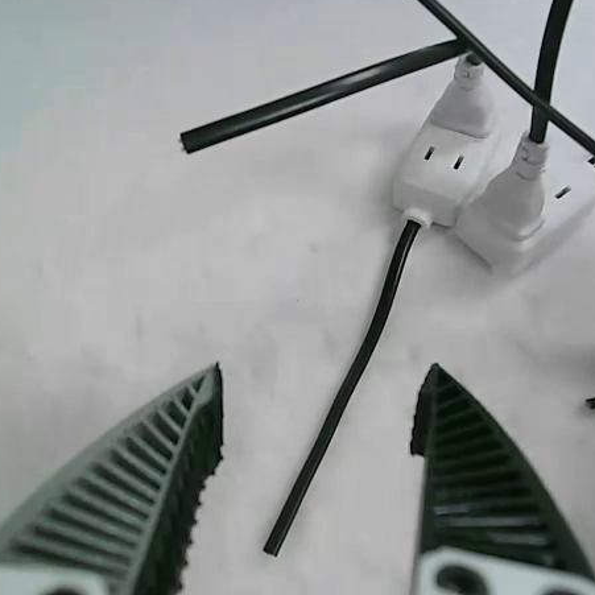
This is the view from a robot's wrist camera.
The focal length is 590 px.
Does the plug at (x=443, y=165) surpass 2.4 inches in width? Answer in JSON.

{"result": false}

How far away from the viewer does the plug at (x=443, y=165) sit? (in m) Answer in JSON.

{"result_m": 0.24}

